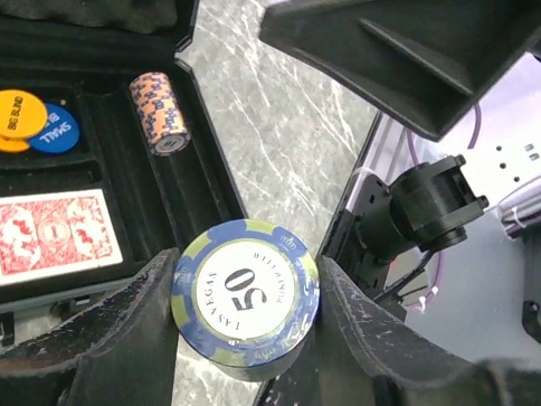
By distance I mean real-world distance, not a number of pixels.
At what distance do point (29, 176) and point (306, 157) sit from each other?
32.4 cm

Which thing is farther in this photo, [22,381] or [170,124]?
[170,124]

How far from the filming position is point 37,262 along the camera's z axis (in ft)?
1.121

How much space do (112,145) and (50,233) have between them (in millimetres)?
116

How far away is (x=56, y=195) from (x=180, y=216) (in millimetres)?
109

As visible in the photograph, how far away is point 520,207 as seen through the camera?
0.796 m

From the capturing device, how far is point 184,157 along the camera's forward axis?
1.530 ft

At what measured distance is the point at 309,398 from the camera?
0.447m

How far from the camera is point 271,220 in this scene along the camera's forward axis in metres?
0.522

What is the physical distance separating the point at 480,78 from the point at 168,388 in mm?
147

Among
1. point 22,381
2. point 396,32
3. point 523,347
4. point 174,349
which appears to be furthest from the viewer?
point 523,347

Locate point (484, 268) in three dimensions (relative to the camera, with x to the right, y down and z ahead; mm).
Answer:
(317, 98, 709)

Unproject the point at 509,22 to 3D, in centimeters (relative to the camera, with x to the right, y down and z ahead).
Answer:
(8.2, -6.2, 16.5)

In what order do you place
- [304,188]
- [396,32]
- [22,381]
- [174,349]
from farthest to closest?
[304,188] > [396,32] > [174,349] > [22,381]

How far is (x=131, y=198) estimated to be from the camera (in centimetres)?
42.8

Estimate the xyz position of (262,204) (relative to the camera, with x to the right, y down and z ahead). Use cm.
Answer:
(-0.9, 0.1, 52.4)

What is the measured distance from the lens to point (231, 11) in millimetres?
653

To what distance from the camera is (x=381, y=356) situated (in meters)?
0.074

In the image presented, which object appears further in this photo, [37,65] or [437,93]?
[37,65]

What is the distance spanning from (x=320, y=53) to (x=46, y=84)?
1.042 ft

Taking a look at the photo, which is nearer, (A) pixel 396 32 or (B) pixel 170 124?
(A) pixel 396 32

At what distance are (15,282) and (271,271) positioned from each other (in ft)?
0.879

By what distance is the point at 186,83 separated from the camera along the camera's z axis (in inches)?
18.96
